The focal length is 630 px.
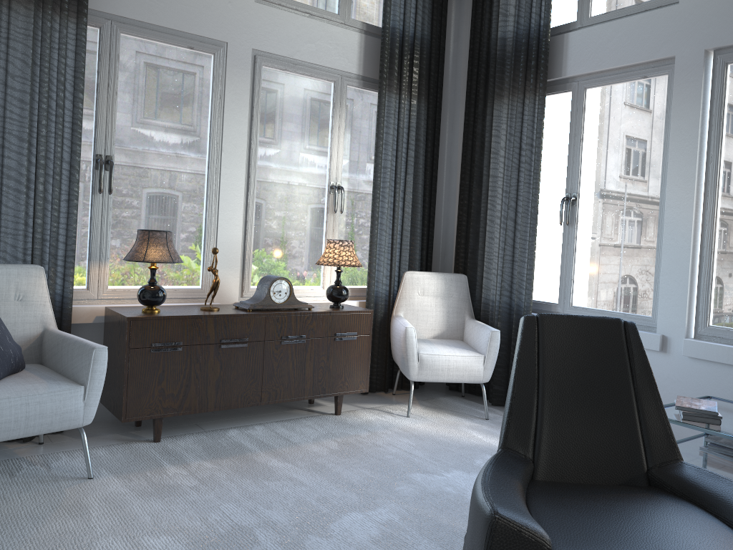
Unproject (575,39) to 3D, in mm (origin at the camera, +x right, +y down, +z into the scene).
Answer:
(1271, -1273, 3850)

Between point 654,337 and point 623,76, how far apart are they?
4.85 feet

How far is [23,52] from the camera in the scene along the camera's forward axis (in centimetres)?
286

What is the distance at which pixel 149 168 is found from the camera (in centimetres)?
339

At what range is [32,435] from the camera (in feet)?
7.85

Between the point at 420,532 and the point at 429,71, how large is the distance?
3.10 meters

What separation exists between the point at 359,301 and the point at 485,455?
1409 millimetres

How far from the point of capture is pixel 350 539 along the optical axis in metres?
2.15

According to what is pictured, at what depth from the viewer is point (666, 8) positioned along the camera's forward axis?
3.40 m

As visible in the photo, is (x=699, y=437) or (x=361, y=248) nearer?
(x=699, y=437)

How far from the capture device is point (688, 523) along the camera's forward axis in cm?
159

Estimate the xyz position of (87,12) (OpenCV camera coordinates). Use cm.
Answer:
(-133, -113, 304)

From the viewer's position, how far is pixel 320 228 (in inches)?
160

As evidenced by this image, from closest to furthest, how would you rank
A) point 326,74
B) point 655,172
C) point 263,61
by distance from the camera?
point 655,172
point 263,61
point 326,74

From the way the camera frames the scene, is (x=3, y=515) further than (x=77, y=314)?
No

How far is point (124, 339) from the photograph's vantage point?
289 centimetres

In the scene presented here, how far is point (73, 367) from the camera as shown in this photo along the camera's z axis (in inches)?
102

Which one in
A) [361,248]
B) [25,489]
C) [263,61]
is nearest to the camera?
[25,489]

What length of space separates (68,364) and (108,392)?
0.48 metres

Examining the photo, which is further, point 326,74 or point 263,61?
point 326,74

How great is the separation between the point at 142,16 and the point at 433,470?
2690mm

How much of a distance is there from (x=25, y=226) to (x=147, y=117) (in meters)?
0.86

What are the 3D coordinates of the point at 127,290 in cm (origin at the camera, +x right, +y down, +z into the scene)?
(-125, 21, 333)
